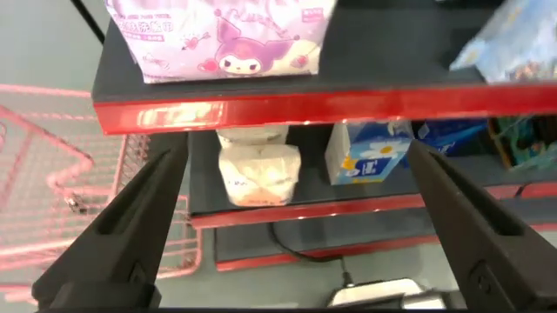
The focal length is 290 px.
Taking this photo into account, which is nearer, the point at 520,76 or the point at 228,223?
the point at 520,76

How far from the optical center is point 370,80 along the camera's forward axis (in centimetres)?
33.9

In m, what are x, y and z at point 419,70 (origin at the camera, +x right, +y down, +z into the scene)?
(0.181, -0.114, 0.351)

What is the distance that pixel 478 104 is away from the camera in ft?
1.17

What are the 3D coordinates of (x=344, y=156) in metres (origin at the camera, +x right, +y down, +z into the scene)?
(0.148, -0.011, 0.607)

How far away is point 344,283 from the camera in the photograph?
1.08m

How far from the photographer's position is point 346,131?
576 millimetres

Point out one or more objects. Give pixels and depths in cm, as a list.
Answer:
- white pack (259, 169): 58.3 cm

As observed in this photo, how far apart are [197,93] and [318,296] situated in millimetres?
1002

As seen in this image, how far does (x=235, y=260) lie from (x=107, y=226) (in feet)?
3.37

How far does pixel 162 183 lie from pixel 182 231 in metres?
1.01

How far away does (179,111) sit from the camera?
0.32 meters

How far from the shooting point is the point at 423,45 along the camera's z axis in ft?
1.21

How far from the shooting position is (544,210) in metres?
1.05

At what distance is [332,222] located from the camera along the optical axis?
1.12m

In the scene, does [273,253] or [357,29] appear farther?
[273,253]
